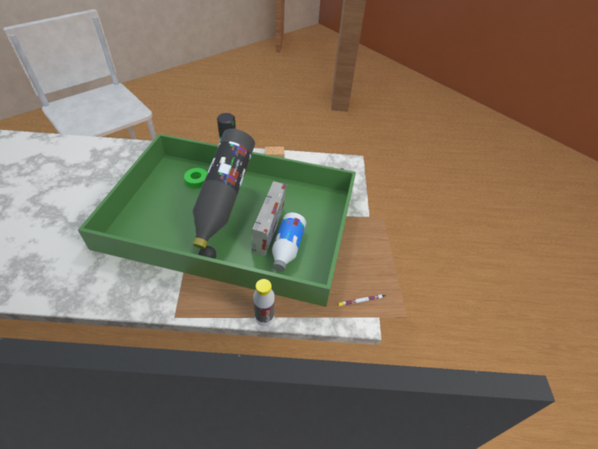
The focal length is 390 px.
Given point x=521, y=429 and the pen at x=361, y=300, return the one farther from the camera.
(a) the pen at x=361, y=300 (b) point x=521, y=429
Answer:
b
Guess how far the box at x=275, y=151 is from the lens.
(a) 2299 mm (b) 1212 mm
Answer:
b
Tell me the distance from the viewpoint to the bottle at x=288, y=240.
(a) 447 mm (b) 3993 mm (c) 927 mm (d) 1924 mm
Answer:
c
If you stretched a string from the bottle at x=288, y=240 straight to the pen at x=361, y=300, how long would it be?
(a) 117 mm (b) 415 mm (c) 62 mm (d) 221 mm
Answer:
d
